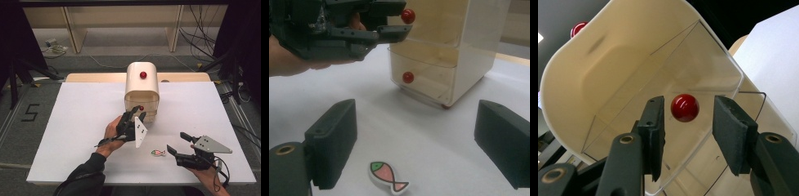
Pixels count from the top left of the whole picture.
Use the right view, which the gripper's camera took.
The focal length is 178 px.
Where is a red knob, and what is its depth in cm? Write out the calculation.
Pixel: (685, 108)
Endpoints: (671, 108), (699, 108)
Apparent size = 699 − 671 = 28 px
Actual size ≈ 1.4 cm
Distance = focal length × actual size ÷ apparent size = 178 × 1.4 ÷ 28 = 8.9 cm
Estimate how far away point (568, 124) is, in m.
0.11
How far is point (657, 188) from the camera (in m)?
0.12
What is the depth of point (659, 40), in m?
0.20
